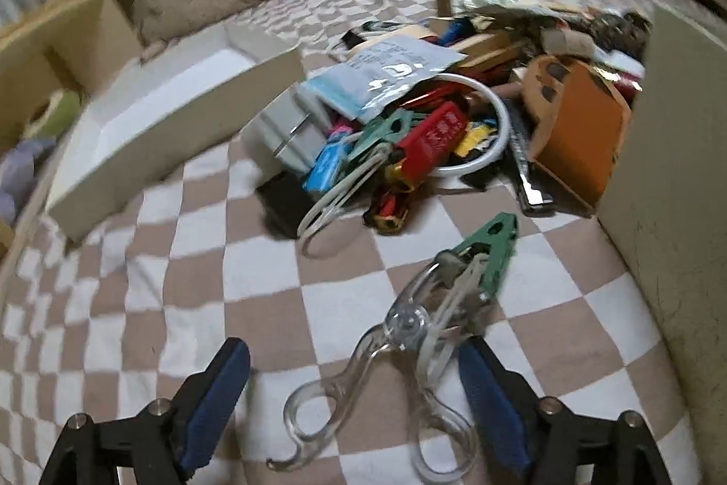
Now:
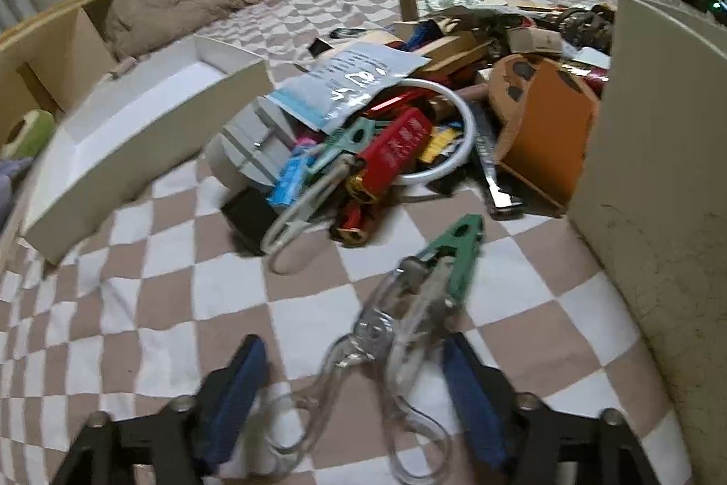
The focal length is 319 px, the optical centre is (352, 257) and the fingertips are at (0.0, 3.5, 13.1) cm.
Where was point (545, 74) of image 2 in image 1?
[578, 77]
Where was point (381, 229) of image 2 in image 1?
[416, 219]
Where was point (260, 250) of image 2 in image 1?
[294, 233]
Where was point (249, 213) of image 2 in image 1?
[284, 196]
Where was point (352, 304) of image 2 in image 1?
[386, 291]
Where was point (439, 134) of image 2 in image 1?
[474, 130]
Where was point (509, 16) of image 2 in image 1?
[544, 18]
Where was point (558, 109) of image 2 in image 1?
[589, 112]
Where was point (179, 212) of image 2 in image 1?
[210, 194]
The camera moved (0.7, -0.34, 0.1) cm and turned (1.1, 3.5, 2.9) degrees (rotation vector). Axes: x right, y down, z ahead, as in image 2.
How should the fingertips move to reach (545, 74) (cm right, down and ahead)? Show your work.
Same point in image 1: (578, 77)
Lens distortion: too large to triangulate
Estimated depth ≈ 15.0 cm
Right of the camera ≈ 12.3 cm
Down from the camera ≈ -11.7 cm
Offset = (right, down, depth) − fingertips = (12.3, -11.7, 15.0) − (0.0, 3.5, 13.1) = (12.3, -15.2, 1.9) cm
Is that point where the fingertips would close? no
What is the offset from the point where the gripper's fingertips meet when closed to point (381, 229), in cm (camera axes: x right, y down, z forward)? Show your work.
Same point in image 1: (416, 219)
Lens distortion: small
Without the rotation = (416, 219) rotated by (-1.1, -3.5, -2.9) degrees = (394, 223)
Disparity in x = 394 − 381 = 13 px
Pixels from centre = 394 − 352 = 42 px
Depth = (focal length × move right − pixels from centre × move ahead) / disparity = (319 × 0.7 − 42 × 0.1) / 13 = (223.3 − 4.2) / 13 = 219.1 / 13 = 16.9 cm
Right of the camera = (x − centre x) × depth / focal length = (381 − 352) × 16.9 / 319 = 1.5 cm
Down from the camera = (y − centre y) × depth / focal length = (229 − 257) × 16.9 / 319 = -1.5 cm
Offset = (right, down, depth) − fingertips = (1.5, -1.5, 16.9) − (0.0, 3.5, 13.1) = (1.5, -5.0, 3.8) cm
Is that point where the fingertips would close? no
